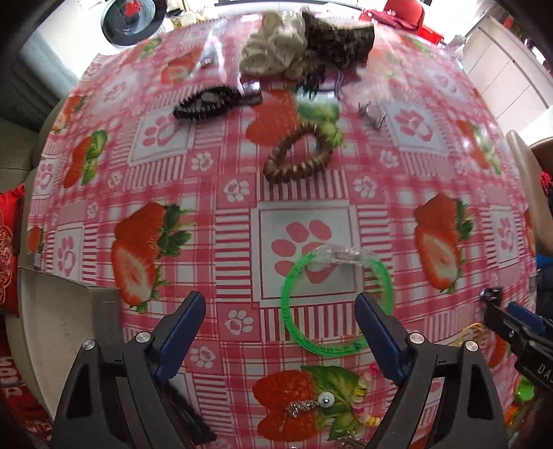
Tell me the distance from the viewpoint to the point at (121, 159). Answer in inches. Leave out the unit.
6.4
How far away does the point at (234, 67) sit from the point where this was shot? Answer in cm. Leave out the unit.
18.4
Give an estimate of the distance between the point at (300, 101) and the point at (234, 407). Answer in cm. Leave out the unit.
26.8
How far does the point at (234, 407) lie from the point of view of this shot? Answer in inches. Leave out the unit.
4.8
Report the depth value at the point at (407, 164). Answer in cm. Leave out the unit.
15.8
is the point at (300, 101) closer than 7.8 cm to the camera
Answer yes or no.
no
